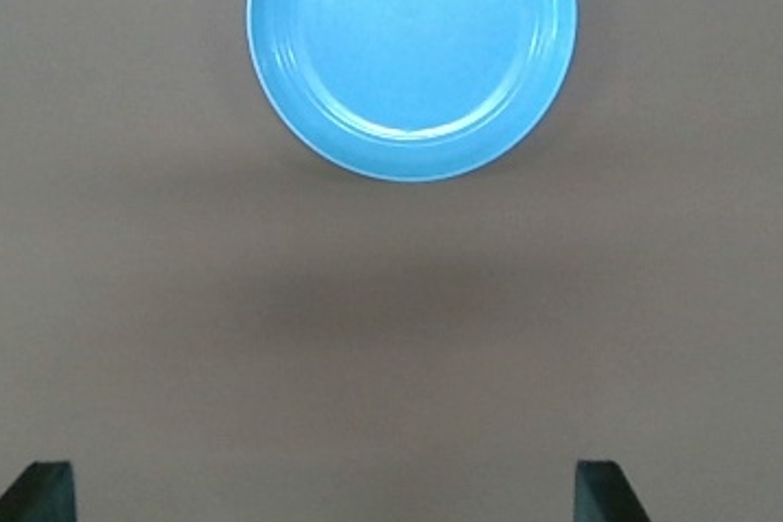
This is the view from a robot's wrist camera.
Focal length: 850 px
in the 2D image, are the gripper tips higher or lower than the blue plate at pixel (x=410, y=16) Lower
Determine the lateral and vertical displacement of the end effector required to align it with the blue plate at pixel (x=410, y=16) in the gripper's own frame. Right by 0.028m and up by 0.119m
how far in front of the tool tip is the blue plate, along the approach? 0.374m
